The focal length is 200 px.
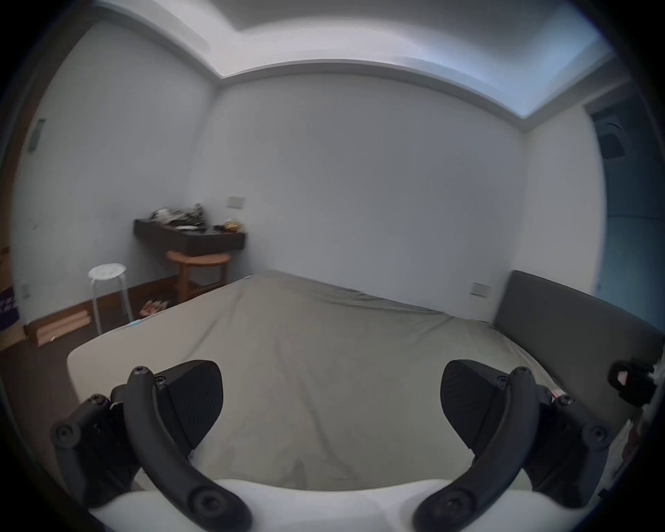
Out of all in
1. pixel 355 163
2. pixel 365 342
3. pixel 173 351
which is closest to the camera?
pixel 173 351

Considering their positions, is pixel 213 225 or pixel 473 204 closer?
pixel 473 204

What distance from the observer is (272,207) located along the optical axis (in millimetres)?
1527

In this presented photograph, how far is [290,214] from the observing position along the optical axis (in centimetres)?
150.8

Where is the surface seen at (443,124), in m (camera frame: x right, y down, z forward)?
(0.897, -1.150, 1.154)

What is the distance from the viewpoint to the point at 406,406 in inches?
19.09

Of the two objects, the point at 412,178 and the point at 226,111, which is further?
the point at 226,111

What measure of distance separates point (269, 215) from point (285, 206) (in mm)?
160

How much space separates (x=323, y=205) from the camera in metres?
1.448

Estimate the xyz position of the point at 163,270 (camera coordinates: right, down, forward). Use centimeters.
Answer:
(-182.9, 4.1, 162.3)

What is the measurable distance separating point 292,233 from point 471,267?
144.0 cm

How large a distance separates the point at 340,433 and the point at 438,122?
1948mm

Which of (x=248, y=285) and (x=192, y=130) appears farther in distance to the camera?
(x=192, y=130)

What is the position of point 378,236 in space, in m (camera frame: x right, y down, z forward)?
(0.335, -0.226, 1.405)

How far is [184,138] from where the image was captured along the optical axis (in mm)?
1368

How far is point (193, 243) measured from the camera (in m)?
1.052

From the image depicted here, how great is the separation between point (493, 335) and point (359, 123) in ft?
6.528

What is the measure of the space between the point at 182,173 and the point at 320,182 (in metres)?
1.535

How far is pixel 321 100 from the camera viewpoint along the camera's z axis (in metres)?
1.308

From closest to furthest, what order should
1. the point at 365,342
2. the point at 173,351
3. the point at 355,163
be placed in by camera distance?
the point at 173,351 < the point at 365,342 < the point at 355,163

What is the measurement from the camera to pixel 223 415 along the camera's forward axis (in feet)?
1.087

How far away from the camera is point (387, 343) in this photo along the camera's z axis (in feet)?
2.840

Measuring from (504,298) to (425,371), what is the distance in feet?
3.818
